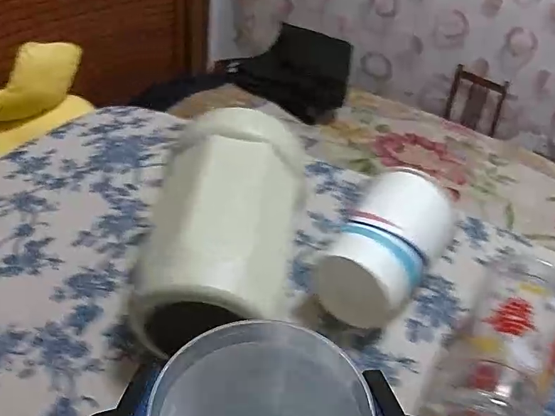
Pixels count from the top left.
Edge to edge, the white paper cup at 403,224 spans 5cm.
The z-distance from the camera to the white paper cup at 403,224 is 23cm.
